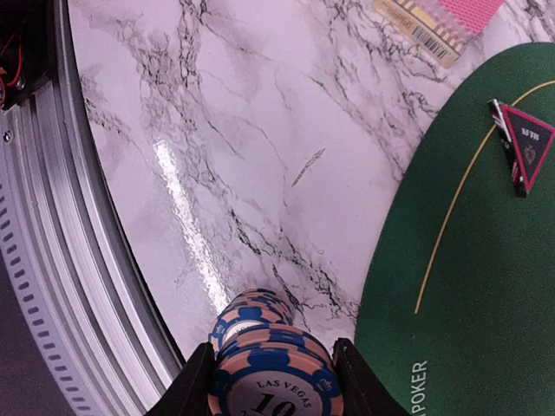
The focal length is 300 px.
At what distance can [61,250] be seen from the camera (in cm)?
18.1

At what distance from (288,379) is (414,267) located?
4.87 inches

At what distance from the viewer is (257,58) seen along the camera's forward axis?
169 mm

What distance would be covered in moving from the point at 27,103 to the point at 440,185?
31.7 centimetres

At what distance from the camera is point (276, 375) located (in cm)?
7.2

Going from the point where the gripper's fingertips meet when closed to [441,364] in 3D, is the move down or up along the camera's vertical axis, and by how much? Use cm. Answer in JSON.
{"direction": "down", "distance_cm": 5.8}

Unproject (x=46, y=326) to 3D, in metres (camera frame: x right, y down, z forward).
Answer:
(-0.183, 0.099, 0.183)

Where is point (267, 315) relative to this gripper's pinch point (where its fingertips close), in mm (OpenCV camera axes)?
(-2, -2, 37)

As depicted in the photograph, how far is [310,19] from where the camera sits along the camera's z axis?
0.548 ft

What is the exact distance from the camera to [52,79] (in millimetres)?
180

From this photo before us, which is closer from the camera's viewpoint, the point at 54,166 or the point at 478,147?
the point at 478,147

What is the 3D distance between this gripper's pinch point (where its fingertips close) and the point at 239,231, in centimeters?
8.8

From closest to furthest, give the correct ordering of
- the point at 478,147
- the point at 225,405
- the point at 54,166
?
the point at 225,405
the point at 478,147
the point at 54,166

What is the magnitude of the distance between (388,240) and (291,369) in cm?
11.5

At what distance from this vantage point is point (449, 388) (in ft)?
0.533

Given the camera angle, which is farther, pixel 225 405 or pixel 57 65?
pixel 57 65

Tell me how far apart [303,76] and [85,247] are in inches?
7.22

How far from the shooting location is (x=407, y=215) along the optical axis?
0.538 ft

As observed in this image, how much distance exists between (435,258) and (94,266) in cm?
22.5

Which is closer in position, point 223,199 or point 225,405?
point 225,405

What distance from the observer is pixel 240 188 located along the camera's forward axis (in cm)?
17.1

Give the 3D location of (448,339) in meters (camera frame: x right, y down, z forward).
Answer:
(0.120, 0.090, 0.163)

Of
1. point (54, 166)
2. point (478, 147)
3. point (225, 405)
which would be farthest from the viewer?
point (54, 166)

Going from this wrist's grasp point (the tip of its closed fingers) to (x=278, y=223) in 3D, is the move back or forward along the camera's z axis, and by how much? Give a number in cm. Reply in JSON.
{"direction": "forward", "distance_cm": 7.7}

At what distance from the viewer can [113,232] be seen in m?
0.178

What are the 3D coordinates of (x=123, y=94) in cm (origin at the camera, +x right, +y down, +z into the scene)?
(-9.9, -7.5, 17.5)

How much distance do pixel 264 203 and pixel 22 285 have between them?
216mm
